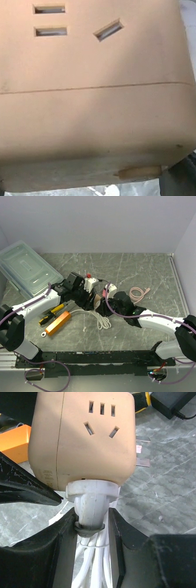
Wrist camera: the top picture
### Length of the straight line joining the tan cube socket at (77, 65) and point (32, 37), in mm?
13 mm

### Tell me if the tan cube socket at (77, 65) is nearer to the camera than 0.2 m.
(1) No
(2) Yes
2

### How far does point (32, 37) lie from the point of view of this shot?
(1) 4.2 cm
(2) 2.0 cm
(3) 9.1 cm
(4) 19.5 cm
3

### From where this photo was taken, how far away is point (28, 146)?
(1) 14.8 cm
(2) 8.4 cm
2

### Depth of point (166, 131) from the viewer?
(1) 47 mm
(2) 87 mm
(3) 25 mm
2

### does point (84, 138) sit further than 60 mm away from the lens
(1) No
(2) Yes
2

